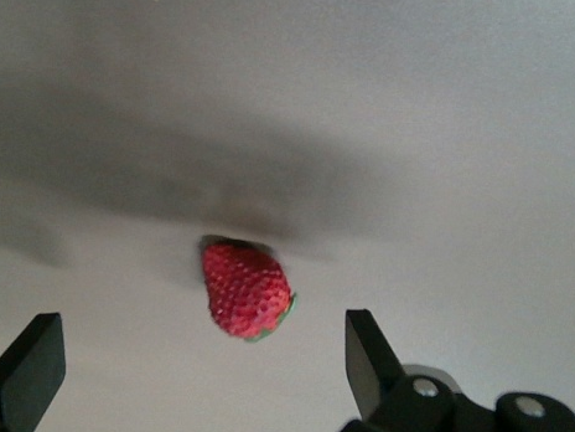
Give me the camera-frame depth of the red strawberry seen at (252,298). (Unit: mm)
172 mm.
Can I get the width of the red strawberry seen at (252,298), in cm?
2.9 cm.
